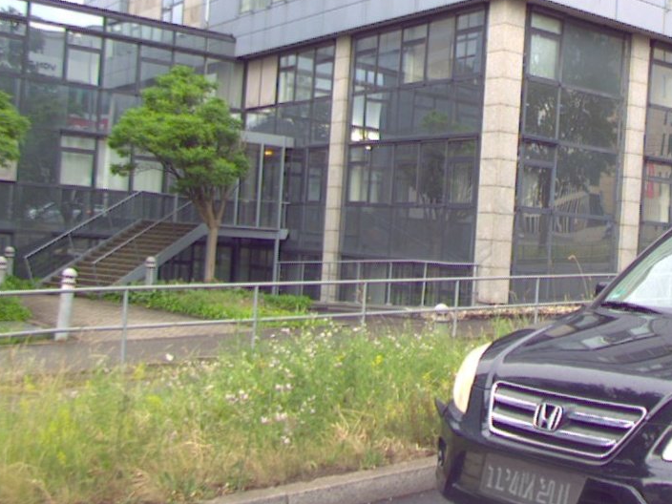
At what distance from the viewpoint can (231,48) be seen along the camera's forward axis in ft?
117

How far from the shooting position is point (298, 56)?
33.4 m

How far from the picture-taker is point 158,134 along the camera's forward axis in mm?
25620

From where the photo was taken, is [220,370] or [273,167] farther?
[273,167]

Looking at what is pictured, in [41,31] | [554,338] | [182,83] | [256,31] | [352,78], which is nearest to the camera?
[554,338]

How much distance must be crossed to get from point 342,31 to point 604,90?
28.8 ft

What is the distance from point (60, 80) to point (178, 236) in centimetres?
688

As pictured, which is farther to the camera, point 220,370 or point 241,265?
point 241,265

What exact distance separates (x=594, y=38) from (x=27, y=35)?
722 inches

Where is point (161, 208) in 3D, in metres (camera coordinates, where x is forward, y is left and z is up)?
(34.72, 6.14, 1.51)

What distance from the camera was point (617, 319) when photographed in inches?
163

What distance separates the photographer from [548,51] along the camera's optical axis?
966 inches

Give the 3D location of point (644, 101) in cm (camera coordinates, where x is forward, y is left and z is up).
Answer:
(2651, -893, 416)

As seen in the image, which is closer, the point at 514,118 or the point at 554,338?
the point at 554,338

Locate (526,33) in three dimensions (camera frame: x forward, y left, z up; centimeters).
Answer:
(2395, -491, 542)

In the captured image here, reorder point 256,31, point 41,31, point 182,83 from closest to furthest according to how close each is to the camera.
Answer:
point 182,83, point 41,31, point 256,31

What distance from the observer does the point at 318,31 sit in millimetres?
30700

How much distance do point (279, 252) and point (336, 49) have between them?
6946mm

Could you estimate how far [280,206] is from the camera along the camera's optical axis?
1279 inches

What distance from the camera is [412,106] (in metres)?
27.1

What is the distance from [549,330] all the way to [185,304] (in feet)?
65.2

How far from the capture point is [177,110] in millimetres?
26594

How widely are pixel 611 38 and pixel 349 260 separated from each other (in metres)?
9.44
